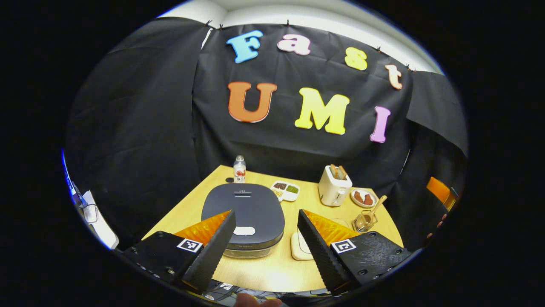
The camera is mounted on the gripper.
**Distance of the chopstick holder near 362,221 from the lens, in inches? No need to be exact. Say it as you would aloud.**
Fifteen inches.

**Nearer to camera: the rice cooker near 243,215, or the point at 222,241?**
The point at 222,241.

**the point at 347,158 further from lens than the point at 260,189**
Yes.

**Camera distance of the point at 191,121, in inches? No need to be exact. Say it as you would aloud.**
Thirty-two inches.

